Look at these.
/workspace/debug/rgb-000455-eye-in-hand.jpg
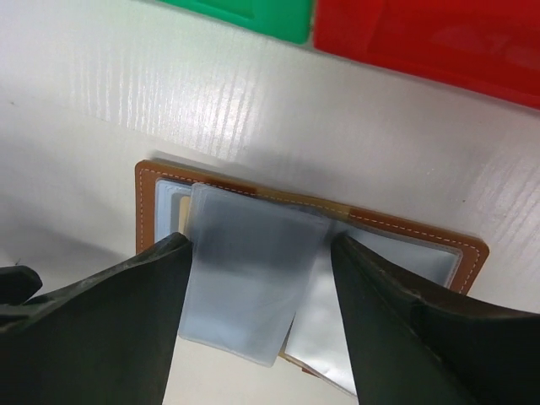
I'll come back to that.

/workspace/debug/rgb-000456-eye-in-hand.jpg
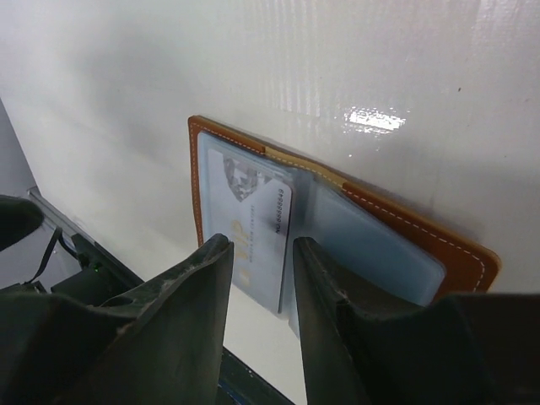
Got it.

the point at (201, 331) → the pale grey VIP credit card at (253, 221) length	0.09 metres
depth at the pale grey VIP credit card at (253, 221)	0.17 metres
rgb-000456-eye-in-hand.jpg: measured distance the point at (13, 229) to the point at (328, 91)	0.17 metres
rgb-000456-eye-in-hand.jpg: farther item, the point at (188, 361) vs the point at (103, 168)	The point at (103, 168)
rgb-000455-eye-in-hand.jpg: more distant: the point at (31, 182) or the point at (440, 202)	The point at (31, 182)
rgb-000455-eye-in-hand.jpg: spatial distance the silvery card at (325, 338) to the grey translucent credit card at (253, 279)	0.05 metres
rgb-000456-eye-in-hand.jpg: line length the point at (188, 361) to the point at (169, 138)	0.17 metres
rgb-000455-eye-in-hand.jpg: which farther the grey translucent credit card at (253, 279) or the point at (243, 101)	The grey translucent credit card at (253, 279)
